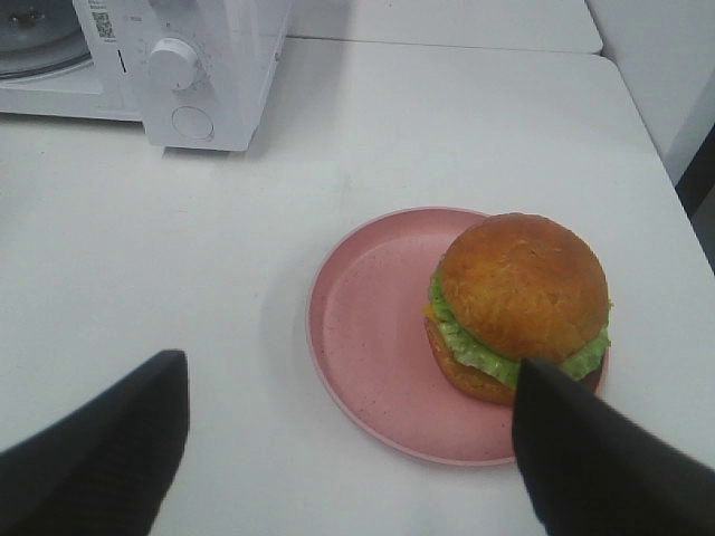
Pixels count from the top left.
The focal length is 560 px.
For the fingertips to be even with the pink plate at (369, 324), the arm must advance 10.2 inches.
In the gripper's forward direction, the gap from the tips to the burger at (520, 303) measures 7.2 inches.
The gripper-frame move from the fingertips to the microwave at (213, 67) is 4.2 inches to the left, 1.9 inches up and 14.5 inches forward.
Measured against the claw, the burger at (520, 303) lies right.
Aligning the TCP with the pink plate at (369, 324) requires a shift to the right.
